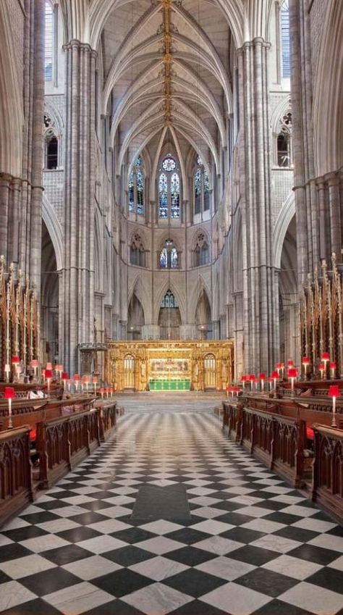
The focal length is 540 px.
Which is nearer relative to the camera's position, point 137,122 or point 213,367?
point 213,367

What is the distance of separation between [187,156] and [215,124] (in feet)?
22.5

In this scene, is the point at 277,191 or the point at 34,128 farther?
the point at 277,191

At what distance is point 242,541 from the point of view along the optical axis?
14.8ft

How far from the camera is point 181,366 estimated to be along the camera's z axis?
1293 inches

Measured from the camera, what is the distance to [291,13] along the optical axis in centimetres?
1962

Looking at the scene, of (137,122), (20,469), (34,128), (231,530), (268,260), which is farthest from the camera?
(137,122)

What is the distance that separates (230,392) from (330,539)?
19.8m

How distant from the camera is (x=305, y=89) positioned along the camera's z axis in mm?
18609

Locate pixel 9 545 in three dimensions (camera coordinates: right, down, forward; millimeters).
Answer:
(-1320, 1934, 4418)

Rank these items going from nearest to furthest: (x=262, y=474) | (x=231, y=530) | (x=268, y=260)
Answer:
1. (x=231, y=530)
2. (x=262, y=474)
3. (x=268, y=260)

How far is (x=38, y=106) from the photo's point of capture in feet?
62.2

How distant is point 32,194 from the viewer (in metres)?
18.4

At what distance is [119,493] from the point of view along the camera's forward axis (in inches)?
251

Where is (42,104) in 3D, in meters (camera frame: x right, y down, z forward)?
(-4.54, -7.11, 19.09)

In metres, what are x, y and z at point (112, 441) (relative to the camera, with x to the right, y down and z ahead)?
(-1.30, 2.94, 11.95)

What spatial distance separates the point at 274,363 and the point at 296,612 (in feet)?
74.9

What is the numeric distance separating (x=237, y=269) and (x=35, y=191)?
16.6 m

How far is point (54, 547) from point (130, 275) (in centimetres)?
4358

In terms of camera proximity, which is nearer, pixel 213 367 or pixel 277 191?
pixel 277 191

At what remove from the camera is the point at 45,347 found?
3647cm

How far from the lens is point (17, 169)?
697 inches

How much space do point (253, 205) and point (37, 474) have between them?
21.8 metres
